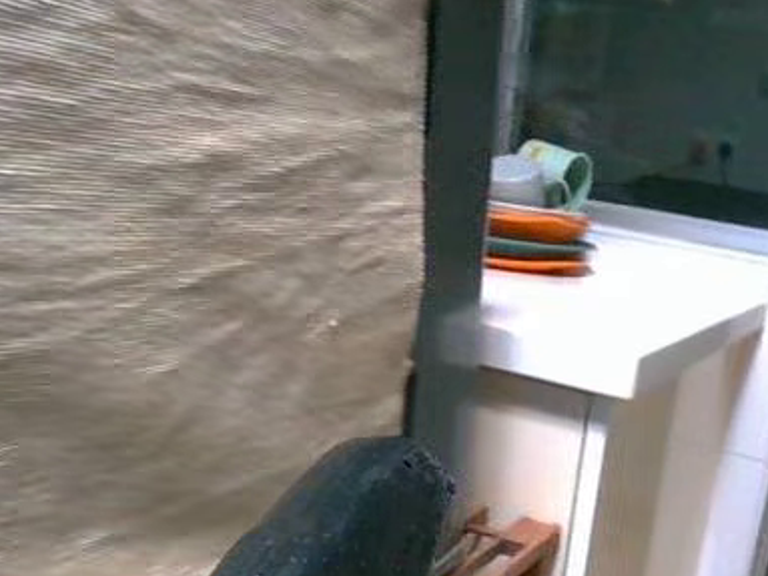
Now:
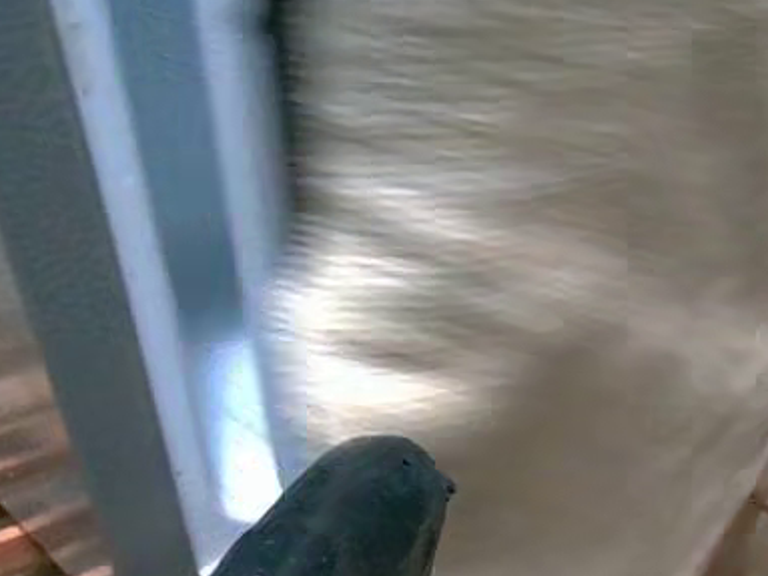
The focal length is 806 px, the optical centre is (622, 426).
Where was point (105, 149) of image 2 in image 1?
out of view
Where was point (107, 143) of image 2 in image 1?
out of view
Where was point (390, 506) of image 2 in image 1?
on the gripper
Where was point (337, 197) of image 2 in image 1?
out of view
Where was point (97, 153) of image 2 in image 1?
out of view
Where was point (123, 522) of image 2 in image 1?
out of view
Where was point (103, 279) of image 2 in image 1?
out of view
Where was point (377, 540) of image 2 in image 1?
on the gripper
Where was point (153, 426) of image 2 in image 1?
out of view
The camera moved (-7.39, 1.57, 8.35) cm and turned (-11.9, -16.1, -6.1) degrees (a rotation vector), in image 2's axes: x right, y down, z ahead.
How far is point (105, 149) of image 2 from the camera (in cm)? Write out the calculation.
Match in image 1: out of view, so can't triangulate
Depth ≈ 17.4 cm
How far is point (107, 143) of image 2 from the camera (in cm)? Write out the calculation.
Match in image 1: out of view, so can't triangulate
Depth ≈ 17.2 cm
